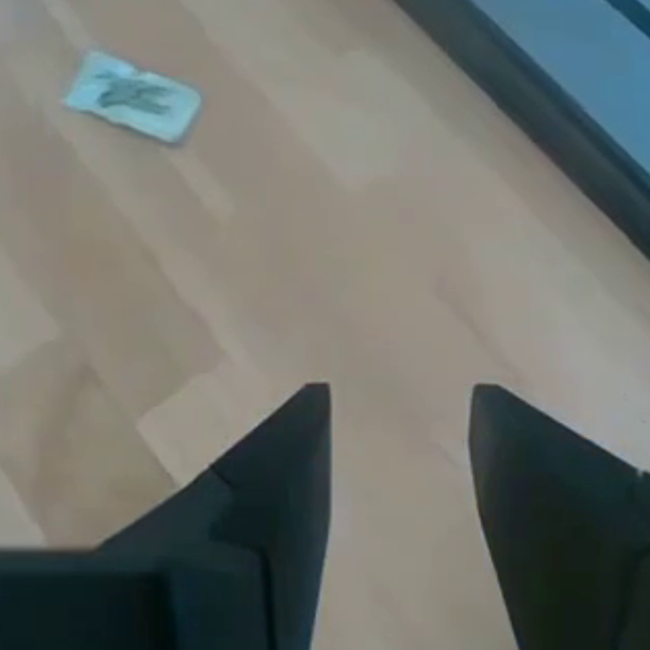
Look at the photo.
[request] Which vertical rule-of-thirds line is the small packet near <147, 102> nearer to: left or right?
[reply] left
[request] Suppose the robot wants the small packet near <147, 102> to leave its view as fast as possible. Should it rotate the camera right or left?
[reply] right
